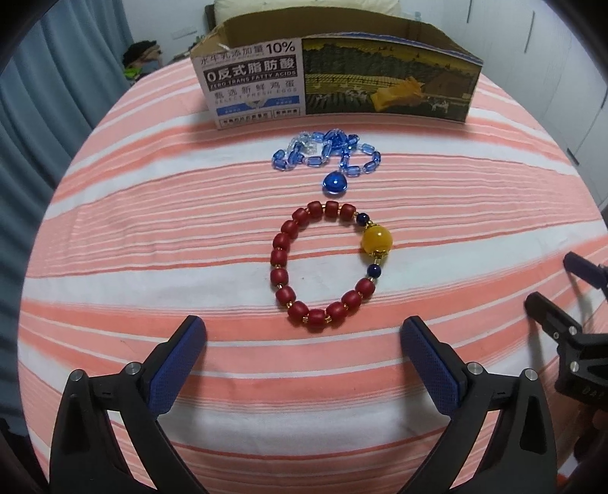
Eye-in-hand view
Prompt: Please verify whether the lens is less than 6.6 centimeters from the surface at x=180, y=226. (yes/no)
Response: no

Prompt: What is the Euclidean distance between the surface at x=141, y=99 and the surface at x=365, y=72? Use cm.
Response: around 39.0 centimeters

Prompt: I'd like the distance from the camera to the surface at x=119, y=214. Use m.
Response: around 0.156 meters

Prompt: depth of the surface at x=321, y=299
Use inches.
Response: around 4.7 inches

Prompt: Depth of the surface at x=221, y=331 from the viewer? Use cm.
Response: around 11.3 centimeters

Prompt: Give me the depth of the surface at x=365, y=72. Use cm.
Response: around 15.1 centimeters

